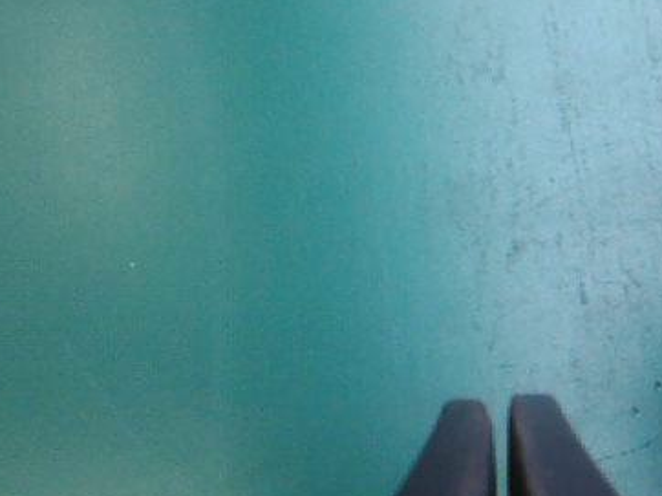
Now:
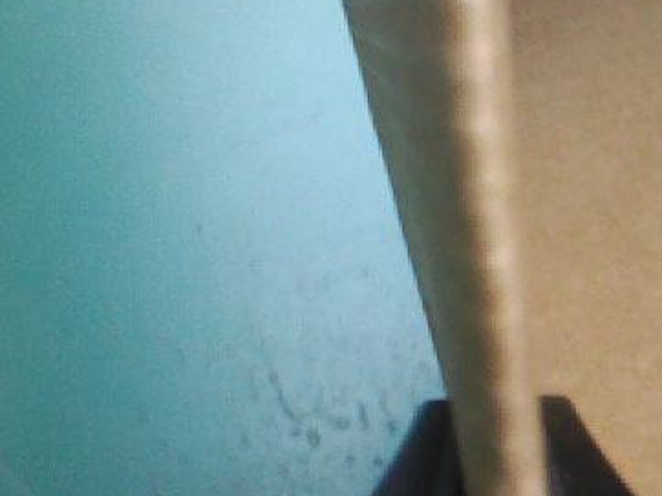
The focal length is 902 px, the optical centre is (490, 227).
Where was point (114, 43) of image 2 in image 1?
out of view
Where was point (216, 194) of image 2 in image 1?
out of view
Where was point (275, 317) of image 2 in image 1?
out of view
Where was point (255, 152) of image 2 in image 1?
out of view
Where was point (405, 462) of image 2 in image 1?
on the gripper
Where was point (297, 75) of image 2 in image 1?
out of view
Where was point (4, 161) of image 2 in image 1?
out of view
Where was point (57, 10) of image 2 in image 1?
out of view
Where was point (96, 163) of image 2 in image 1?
out of view
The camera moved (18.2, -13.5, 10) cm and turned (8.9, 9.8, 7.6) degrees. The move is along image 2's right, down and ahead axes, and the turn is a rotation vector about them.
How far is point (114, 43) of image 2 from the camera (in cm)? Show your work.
In image 1: out of view, so can't triangulate
Estimated depth ≈ 40.8 cm
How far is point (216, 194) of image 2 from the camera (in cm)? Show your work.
In image 1: out of view, so can't triangulate
Estimated depth ≈ 38.1 cm
